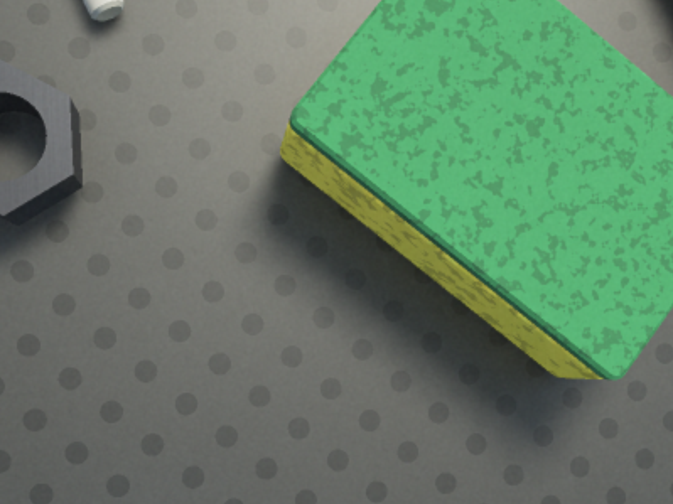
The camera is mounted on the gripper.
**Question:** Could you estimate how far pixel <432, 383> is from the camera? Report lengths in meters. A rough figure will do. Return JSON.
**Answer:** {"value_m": 0.24}

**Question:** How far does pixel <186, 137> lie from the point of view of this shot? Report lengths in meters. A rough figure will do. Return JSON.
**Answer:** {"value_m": 0.24}

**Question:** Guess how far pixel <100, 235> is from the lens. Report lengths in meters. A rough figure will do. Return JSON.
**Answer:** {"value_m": 0.23}

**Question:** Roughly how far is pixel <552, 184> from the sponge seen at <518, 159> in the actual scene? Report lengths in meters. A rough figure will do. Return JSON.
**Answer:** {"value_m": 0.01}

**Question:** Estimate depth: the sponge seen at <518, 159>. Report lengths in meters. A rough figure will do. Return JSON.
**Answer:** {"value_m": 0.21}

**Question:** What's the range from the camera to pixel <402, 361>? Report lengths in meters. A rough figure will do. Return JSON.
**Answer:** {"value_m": 0.24}

